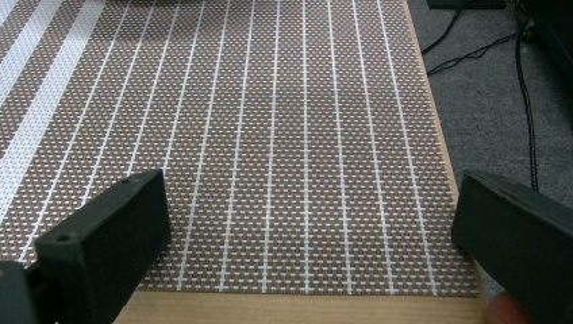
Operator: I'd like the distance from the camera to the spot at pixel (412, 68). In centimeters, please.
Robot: 12.9 cm
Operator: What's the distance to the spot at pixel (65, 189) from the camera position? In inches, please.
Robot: 4.1 in
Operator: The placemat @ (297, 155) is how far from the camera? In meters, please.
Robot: 0.109 m
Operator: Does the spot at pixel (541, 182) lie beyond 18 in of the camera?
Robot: Yes
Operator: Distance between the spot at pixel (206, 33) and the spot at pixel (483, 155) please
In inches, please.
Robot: 37.7 in
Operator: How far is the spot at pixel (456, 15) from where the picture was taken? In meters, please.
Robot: 1.148 m
